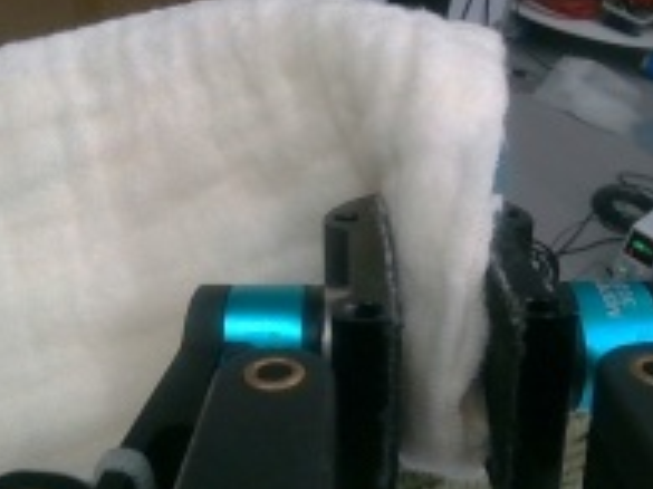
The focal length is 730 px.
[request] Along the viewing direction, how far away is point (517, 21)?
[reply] 2610 millimetres
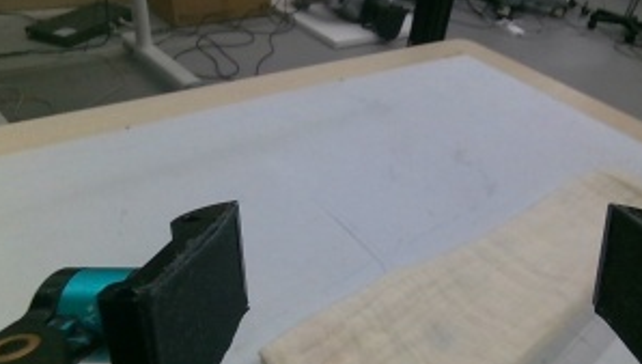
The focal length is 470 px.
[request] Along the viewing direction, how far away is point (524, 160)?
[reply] 378 millimetres
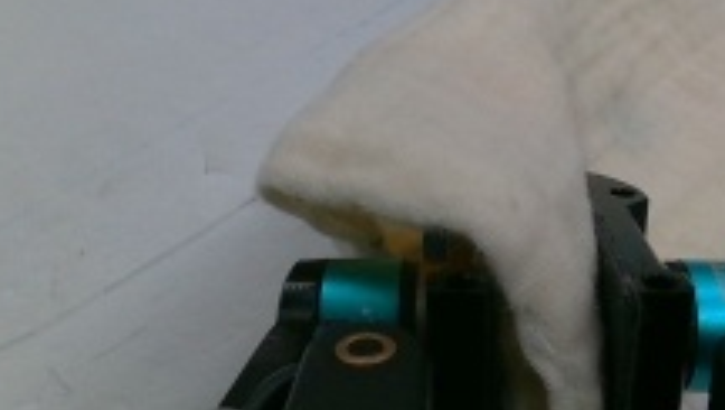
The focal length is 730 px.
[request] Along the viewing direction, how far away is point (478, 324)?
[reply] 80 millimetres
